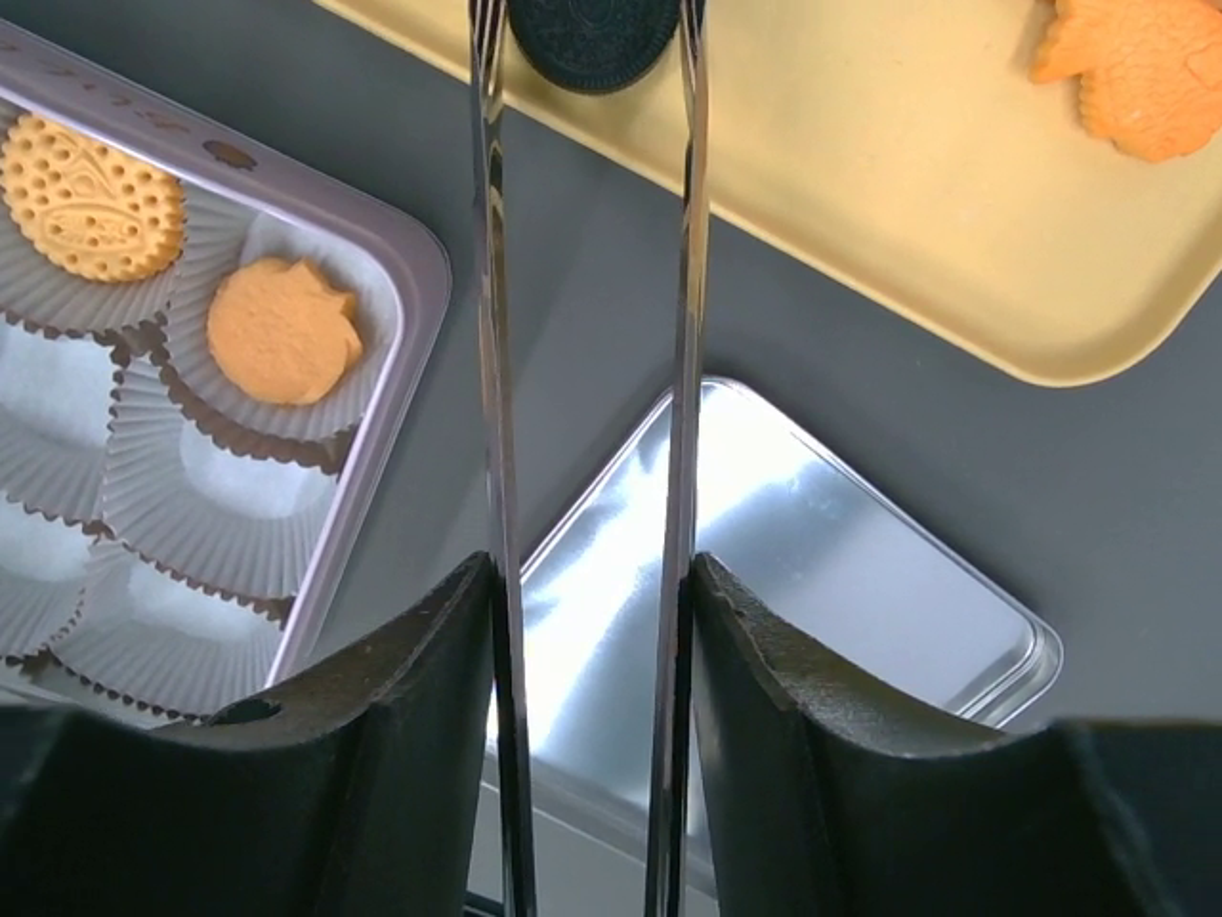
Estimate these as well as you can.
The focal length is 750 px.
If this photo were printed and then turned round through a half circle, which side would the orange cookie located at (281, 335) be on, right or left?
right

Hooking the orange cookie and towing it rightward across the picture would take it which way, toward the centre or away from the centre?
toward the centre

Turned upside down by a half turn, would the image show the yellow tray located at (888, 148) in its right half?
no

